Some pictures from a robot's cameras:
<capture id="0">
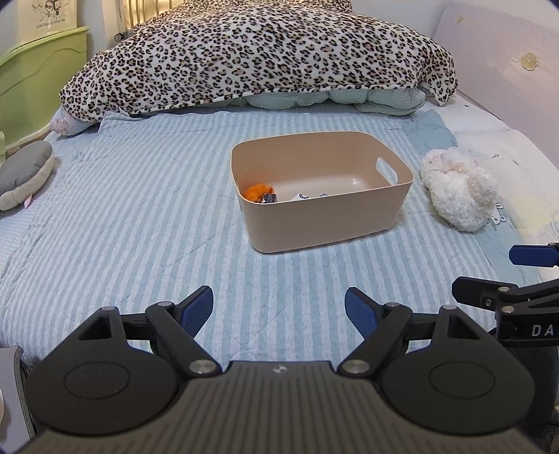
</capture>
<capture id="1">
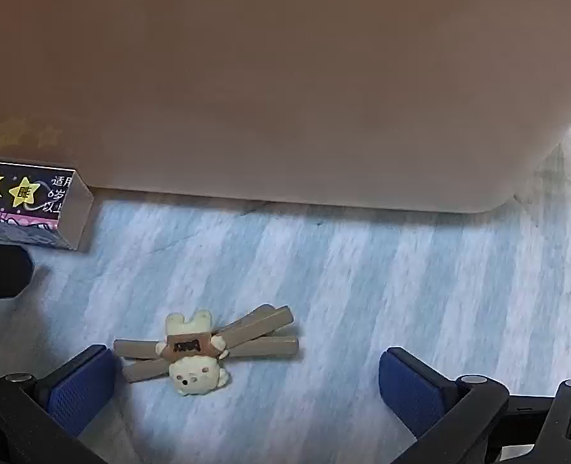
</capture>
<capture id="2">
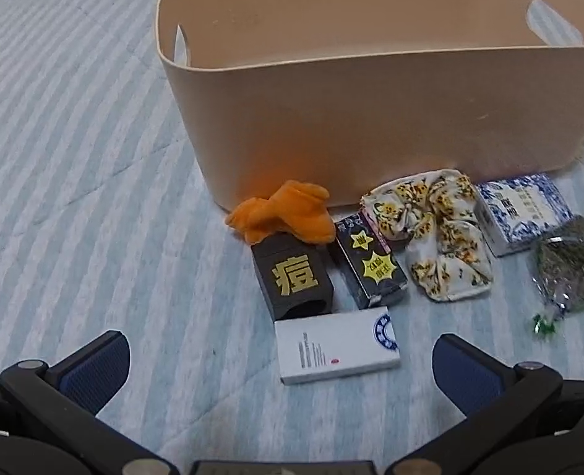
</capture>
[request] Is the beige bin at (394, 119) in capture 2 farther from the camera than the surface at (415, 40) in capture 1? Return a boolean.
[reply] True
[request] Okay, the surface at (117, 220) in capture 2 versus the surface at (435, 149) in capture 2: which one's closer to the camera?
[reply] The surface at (435, 149) in capture 2
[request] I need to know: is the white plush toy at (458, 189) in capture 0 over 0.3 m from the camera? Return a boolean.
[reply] True
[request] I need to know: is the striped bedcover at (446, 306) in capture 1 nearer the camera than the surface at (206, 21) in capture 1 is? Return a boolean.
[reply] False
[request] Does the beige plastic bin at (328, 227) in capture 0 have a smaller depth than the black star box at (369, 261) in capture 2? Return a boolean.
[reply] False
